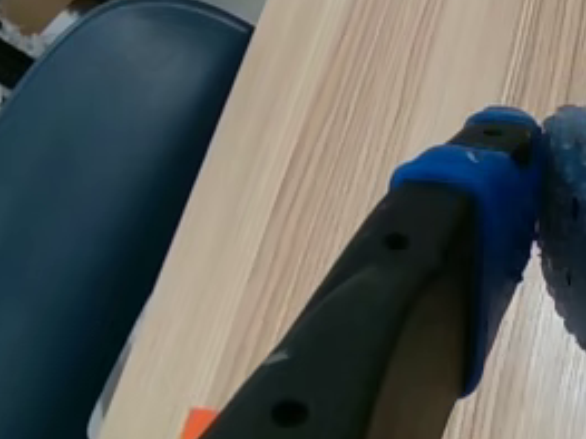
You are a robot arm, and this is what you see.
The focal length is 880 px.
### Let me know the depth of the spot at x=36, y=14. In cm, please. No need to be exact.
around 212 centimetres

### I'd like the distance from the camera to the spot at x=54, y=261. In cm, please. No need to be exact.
around 55 centimetres

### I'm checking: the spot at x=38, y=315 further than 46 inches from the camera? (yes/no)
no

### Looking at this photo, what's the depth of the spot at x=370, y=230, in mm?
around 93 millimetres

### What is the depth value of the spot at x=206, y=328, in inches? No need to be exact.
around 18 inches

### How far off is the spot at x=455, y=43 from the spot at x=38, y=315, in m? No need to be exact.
around 0.29 metres

